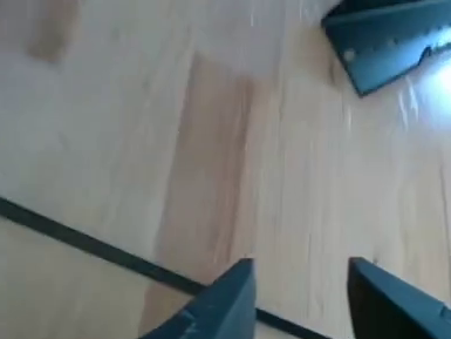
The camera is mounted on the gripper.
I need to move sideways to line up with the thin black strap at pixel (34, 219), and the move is 8 centimetres to the left.
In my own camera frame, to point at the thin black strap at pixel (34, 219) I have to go up.
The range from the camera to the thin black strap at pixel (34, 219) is 11 centimetres.
